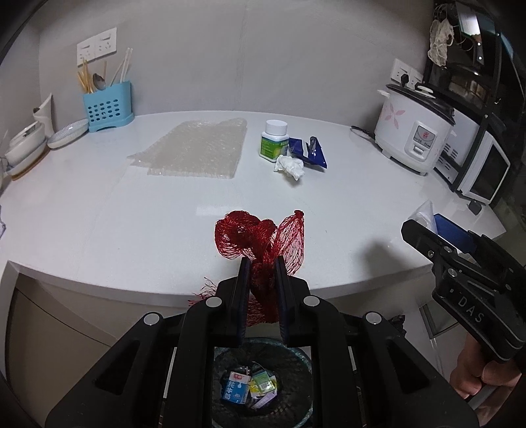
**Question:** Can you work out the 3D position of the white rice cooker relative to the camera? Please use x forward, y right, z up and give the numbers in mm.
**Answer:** (362, 393, 235)

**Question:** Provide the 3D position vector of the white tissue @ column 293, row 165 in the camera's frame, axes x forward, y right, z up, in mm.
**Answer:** (302, 49, 78)

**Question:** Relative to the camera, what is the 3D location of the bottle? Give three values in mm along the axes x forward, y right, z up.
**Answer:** (321, 24, 129)

